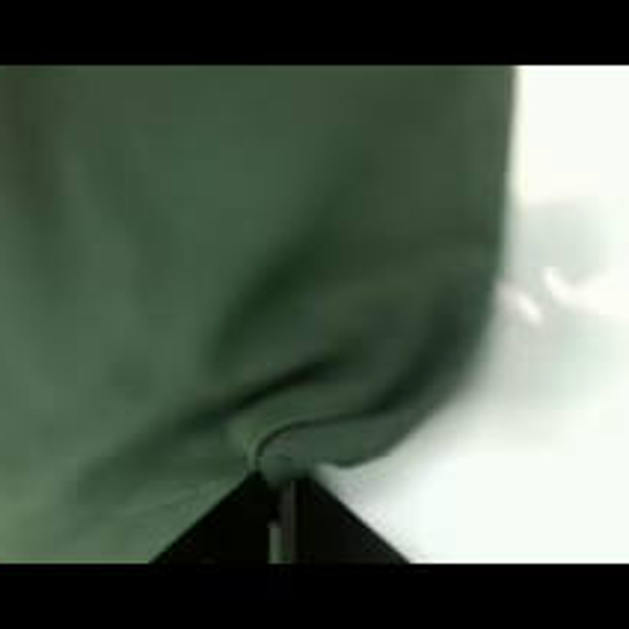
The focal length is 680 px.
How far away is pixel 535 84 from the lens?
0.134m

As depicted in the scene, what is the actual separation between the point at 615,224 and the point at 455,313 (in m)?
0.038

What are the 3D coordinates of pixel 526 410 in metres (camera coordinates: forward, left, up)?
(0.159, -0.049, -0.022)

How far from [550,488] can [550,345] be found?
37mm

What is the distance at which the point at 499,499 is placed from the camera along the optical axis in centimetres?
17.1

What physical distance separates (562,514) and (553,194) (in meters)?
0.078

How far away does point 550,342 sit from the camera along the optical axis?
0.150 meters

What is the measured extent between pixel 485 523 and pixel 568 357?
52 mm

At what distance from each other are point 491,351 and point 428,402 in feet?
0.069

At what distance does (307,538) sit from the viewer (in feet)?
0.478

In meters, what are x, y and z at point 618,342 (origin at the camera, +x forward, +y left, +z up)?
(0.144, -0.062, -0.006)

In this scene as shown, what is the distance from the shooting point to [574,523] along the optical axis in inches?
6.50

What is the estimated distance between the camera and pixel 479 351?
15.9 centimetres

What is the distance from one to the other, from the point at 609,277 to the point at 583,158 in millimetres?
24

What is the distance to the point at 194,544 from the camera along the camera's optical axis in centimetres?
13.5

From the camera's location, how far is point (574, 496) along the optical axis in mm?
162

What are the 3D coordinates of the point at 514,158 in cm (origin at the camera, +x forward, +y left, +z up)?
(14.0, -4.0, 3.1)

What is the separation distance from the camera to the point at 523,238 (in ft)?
0.475
